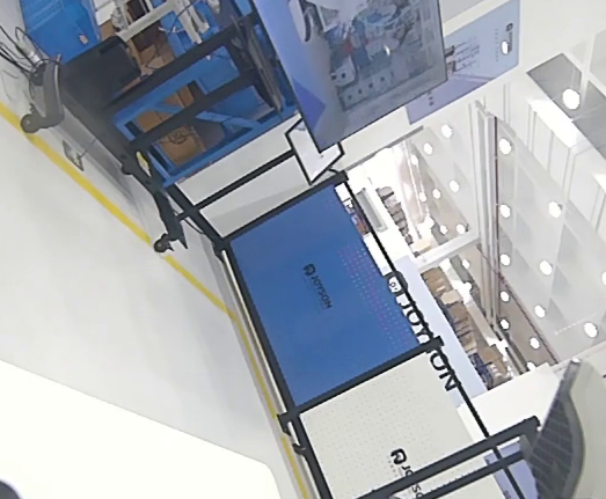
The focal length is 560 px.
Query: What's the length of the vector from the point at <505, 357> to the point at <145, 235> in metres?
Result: 3.9 metres
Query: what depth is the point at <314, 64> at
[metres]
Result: 2.7 metres
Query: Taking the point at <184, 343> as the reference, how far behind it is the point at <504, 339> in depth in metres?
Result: 2.8 metres
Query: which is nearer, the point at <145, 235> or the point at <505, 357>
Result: the point at <145, 235>
